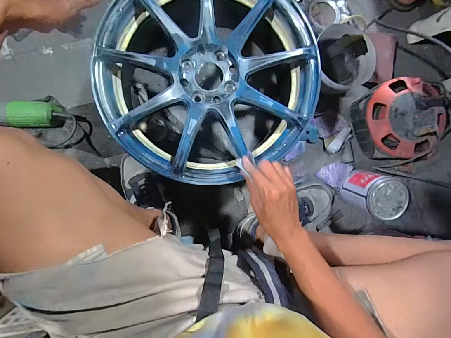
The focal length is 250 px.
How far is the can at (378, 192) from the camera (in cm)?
64.5
